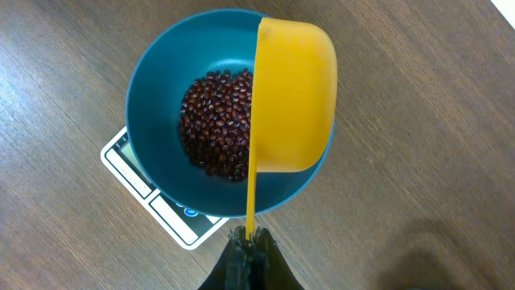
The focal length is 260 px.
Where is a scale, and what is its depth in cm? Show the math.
Pixel: (190, 226)
Endpoints: (106, 144), (209, 236)
Apparent size = sqrt((209 - 106)**2 + (236 - 144)**2) = 138 px
Real size ~ 15.5 cm
Distance = focal length * real size / apparent size = 260 * 15.5 / 138 = 29.2 cm
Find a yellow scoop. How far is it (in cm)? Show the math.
Pixel: (295, 77)
Endpoints: (251, 128), (329, 132)
Apparent size = sqrt((329 - 251)**2 + (132 - 128)**2) = 78 px
Real size ~ 2.9 cm
Distance = focal length * real size / apparent size = 260 * 2.9 / 78 = 9.7 cm
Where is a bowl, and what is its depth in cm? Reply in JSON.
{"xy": [208, 43], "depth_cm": 24.1}
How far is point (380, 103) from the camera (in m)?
0.323
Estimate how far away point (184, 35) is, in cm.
22.0
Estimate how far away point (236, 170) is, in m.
0.271
